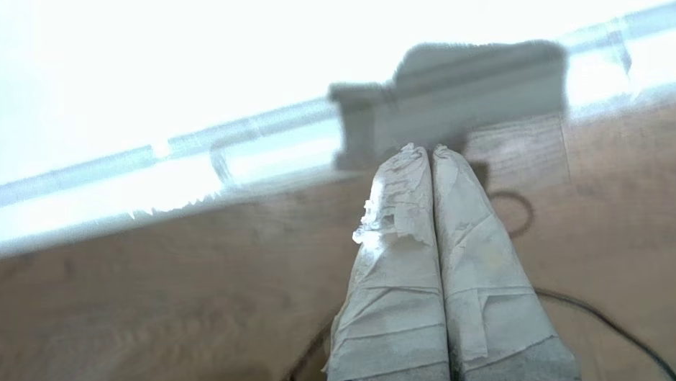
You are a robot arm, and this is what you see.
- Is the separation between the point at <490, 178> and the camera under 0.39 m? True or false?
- false
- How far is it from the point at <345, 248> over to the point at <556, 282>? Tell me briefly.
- Just about 0.347 m.
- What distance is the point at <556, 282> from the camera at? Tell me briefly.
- Somewhere near 0.696 m.
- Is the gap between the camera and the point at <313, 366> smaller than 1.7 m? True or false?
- true
